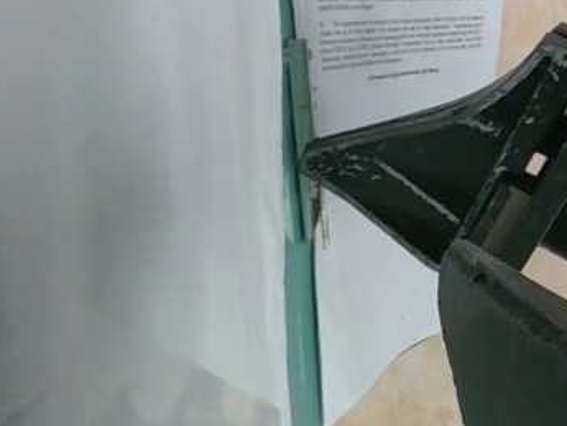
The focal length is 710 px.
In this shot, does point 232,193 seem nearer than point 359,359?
Yes

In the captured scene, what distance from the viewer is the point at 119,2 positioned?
0.838 ft

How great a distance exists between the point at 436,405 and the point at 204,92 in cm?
32.0

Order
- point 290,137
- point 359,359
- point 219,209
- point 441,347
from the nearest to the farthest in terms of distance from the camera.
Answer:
1. point 219,209
2. point 290,137
3. point 359,359
4. point 441,347

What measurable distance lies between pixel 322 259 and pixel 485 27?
215mm

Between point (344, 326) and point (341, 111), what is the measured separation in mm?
124

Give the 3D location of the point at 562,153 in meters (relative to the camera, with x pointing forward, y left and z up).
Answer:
(0.246, -0.095, 0.020)

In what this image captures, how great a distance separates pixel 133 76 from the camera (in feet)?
0.869

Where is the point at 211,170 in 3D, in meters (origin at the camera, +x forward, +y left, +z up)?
(0.306, 0.032, 0.019)

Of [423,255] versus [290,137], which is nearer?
[423,255]

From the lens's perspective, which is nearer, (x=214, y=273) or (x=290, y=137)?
(x=214, y=273)

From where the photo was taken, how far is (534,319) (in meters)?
0.103

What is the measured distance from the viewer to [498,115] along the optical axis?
267 mm

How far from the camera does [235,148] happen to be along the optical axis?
0.317 metres

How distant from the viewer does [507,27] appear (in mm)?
513

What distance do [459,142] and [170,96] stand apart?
0.379 feet

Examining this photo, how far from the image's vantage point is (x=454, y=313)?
14.1 cm

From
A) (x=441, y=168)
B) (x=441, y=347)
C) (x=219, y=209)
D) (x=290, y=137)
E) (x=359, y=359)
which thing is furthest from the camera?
(x=441, y=347)

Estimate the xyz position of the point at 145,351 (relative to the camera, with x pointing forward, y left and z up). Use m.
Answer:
(0.286, 0.056, -0.055)

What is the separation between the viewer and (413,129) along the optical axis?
0.954 feet

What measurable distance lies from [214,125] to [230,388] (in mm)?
123

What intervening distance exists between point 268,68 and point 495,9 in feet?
0.775

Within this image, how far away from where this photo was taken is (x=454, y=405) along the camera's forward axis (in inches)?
21.12
